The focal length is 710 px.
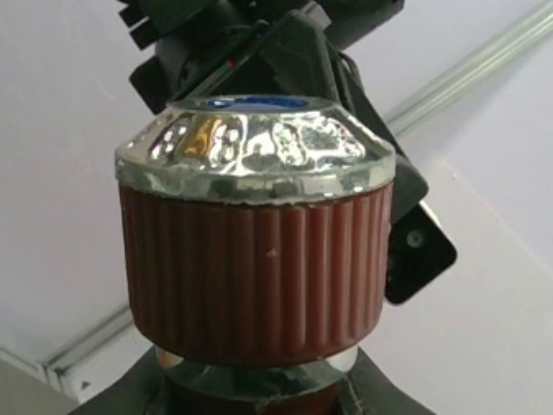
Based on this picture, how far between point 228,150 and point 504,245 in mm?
819

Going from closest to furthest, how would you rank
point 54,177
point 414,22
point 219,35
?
point 219,35 → point 54,177 → point 414,22

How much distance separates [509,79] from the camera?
985mm

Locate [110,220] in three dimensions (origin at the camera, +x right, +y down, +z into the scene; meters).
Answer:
(-0.210, 0.018, 0.899)

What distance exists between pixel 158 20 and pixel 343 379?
242mm

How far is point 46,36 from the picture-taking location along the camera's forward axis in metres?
0.721

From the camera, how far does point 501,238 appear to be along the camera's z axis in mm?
862

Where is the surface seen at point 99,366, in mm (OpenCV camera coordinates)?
(-253, 228, 997)

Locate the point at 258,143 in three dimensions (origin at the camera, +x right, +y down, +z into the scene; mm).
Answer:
(-2, -8, 89)

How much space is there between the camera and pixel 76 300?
95.7 centimetres

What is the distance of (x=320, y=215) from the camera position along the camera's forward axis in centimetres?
8.8

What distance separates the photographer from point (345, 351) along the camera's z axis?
10.6 cm

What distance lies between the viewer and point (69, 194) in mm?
847

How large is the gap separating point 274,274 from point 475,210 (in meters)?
0.844

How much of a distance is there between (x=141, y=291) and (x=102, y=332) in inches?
37.17

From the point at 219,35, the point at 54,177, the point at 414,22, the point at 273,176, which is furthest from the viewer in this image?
the point at 414,22

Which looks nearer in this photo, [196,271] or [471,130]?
[196,271]

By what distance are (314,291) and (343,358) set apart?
0.019 m

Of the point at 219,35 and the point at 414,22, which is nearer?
the point at 219,35

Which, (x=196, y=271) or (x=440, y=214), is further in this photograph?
(x=440, y=214)

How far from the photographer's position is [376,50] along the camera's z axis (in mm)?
909

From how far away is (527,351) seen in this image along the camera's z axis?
0.775 meters
